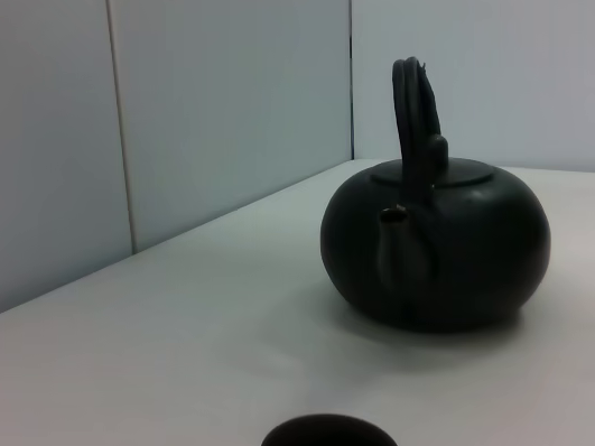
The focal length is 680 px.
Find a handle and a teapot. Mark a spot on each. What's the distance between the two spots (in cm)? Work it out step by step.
Handle: at (416, 120), depth ≈ 37.1 cm
Teapot: at (436, 251), depth ≈ 36.3 cm
Difference in the image plane ≈ 7.1 cm
Depth difference = 37.1 − 36.3 = 0.8 cm
Total distance = √(difference in the image plane² + depth difference²) = √(7.1² + 0.8²) = 7.1 cm
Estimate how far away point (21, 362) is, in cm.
40.7
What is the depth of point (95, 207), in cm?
54.7
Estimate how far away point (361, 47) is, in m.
0.852
